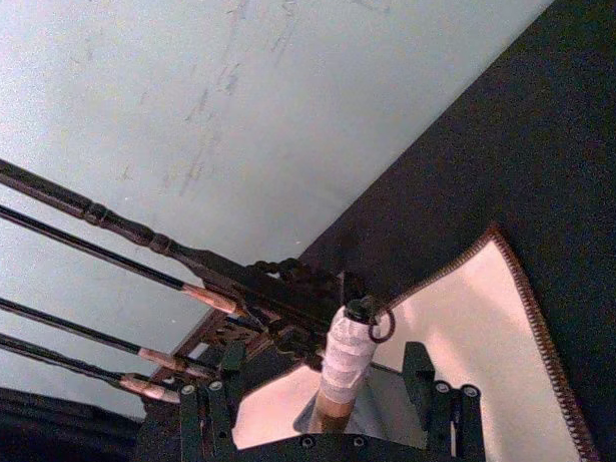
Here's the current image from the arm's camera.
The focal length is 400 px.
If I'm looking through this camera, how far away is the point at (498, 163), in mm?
Looks like 255 millimetres.
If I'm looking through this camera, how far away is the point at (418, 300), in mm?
Looks like 262 millimetres.
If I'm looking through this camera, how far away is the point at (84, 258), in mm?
Looks like 540 millimetres.
